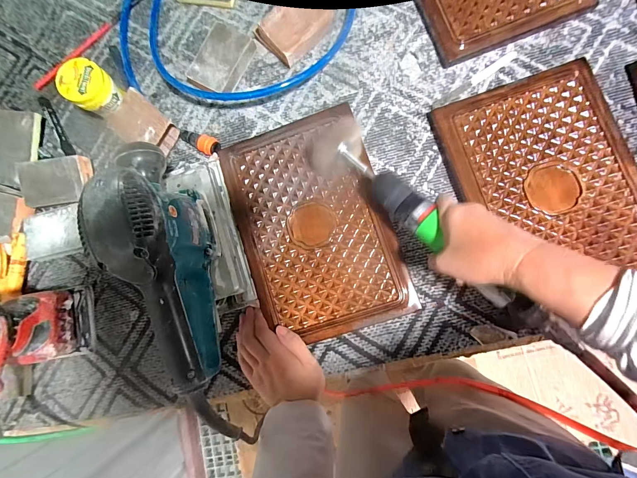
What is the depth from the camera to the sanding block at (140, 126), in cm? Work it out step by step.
Edges: (118, 104), (170, 151)
Actual span across the view ≈ 11.0 cm
Span in the image = √((170 − 118)² + (151 − 104)²) = 70 px
Focal length ≈ 300 px
Distance from the camera = focal length × actual span ÷ span in the image = 300 × 11.0 ÷ 70 = 47.1 cm
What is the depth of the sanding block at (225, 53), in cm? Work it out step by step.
Edges: (239, 29), (205, 91)
Actual span across the view ≈ 10.9 cm
Span in the image = √((239 − 205)² + (91 − 29)²) = 71 px
Distance from the camera = focal length × actual span ÷ span in the image = 300 × 10.9 ÷ 71 = 46.1 cm
